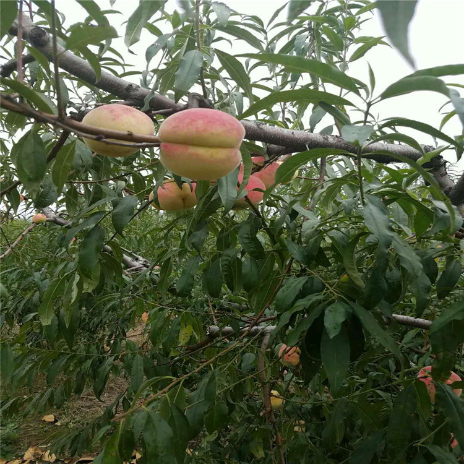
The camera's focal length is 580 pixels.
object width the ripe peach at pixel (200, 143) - 7 centimetres
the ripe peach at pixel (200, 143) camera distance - 59 centimetres
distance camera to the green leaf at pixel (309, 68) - 50 centimetres
